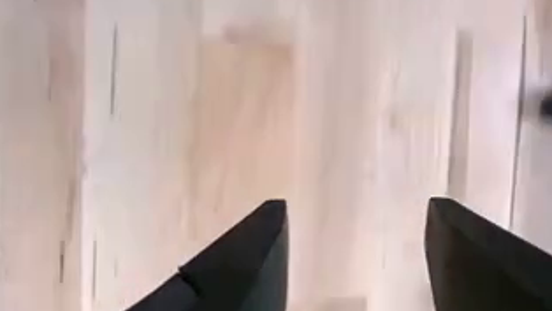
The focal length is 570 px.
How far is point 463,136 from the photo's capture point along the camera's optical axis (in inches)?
11.51

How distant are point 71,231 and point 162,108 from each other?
62 millimetres

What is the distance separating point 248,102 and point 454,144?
0.11 m

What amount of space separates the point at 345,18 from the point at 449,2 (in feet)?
0.19

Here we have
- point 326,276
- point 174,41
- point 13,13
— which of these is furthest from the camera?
point 326,276

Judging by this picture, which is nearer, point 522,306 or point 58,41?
point 522,306

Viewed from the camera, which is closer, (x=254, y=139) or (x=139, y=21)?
(x=139, y=21)

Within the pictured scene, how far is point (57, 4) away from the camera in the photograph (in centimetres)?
22.5

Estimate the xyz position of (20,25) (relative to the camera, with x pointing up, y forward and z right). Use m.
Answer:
(0.050, 0.222, -0.097)

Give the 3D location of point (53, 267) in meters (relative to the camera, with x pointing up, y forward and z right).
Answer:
(-0.045, 0.238, -0.089)

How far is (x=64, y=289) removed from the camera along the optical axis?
0.789 ft

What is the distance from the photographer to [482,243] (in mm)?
82

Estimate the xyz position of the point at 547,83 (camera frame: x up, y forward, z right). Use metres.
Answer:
(0.040, 0.306, 0.151)

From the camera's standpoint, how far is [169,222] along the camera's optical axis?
0.821 feet

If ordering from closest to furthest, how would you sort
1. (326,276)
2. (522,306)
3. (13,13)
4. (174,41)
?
(522,306) < (13,13) < (174,41) < (326,276)

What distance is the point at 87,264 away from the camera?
0.24 m

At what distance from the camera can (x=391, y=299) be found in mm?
292

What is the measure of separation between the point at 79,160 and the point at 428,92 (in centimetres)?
16.5

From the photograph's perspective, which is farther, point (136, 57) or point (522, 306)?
point (136, 57)

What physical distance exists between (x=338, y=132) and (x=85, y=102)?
112 millimetres

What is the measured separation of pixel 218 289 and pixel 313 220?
0.664 feet

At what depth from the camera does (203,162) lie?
25.1 centimetres

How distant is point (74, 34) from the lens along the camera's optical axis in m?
0.23
